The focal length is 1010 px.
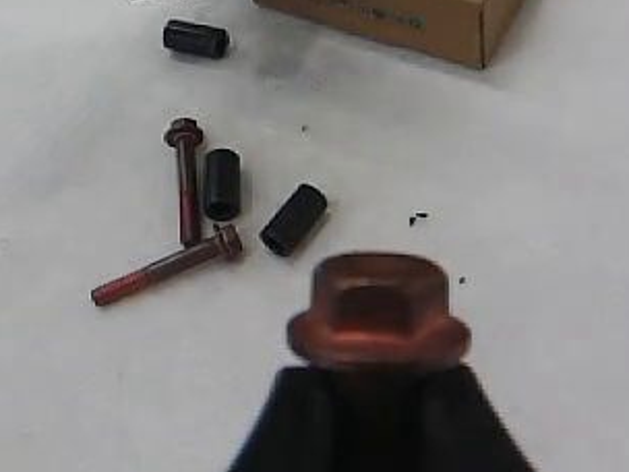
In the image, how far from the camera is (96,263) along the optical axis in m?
0.504

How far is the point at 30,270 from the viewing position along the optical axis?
50.8cm

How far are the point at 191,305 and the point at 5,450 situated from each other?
99 mm

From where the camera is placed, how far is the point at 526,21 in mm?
549

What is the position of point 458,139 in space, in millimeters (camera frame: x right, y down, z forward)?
(74, -49, 513)

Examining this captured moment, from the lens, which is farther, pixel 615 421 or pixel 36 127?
pixel 36 127

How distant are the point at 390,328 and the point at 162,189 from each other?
16.82 inches

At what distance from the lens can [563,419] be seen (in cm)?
42.8

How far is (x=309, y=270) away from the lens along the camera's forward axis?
0.485 meters

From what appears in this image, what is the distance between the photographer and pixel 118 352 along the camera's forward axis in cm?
47.6

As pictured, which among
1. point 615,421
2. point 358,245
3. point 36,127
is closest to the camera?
point 615,421

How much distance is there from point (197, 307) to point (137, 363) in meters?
0.036

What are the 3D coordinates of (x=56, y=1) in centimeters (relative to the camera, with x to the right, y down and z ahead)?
(-15.6, -14.3, 61.2)

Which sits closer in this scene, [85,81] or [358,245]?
[358,245]

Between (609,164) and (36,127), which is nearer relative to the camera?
(609,164)

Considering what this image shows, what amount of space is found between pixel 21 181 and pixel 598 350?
0.998 feet

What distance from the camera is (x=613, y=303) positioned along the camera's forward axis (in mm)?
452

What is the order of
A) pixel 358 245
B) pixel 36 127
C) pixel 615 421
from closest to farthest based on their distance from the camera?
pixel 615 421 < pixel 358 245 < pixel 36 127

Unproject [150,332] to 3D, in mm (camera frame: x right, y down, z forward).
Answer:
(-75, 44, 479)

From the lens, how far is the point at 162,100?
1.826ft

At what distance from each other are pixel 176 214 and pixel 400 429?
42.2 centimetres

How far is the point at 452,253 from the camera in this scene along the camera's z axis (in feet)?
1.569

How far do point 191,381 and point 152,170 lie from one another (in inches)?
4.86
